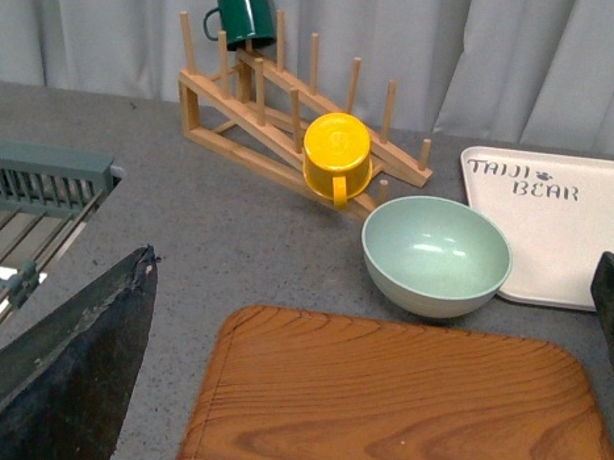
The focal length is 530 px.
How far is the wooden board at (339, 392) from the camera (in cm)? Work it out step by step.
Actual size ≈ 30.6 cm
Edge pixels: (200, 392), (592, 392)
Size in the image = 592 − 200 = 392 px
Distance = focal length × actual size ÷ size in the image = 530 × 30.6 ÷ 392 = 41.4 cm
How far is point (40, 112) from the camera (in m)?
0.766
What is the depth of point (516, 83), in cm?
72.7
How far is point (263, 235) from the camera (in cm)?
56.3
